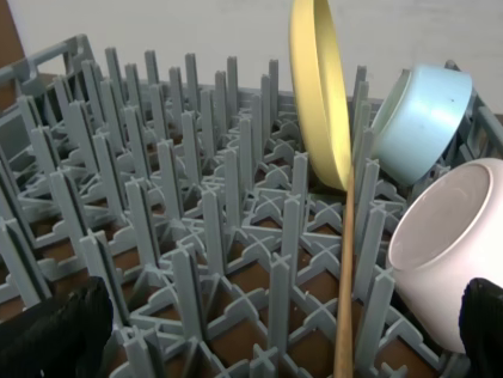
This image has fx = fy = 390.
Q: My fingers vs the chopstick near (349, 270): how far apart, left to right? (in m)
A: Right by 0.047 metres.
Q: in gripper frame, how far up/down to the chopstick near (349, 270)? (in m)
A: Down by 0.107 metres.
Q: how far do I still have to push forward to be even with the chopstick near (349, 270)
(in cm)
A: About 13.1 centimetres.
